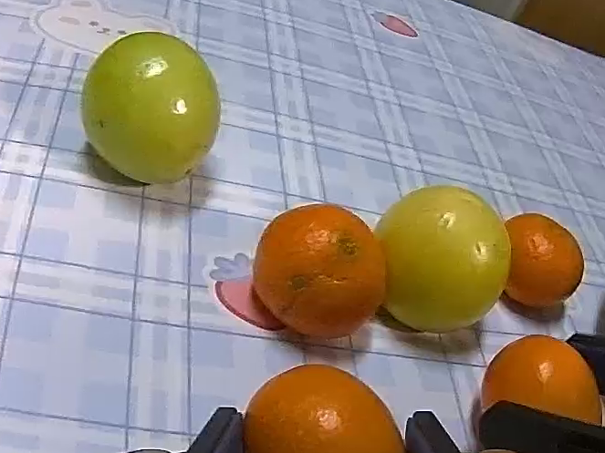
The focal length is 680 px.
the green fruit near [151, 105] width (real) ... 4.3 cm
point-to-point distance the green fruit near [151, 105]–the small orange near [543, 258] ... 14.4 cm
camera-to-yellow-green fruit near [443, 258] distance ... 19.8 cm
